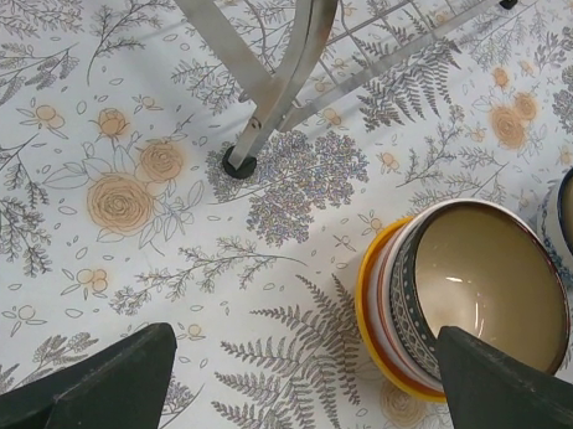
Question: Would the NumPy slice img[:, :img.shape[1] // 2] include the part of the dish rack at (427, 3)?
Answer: no

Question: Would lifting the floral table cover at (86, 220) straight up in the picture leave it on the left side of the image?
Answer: yes

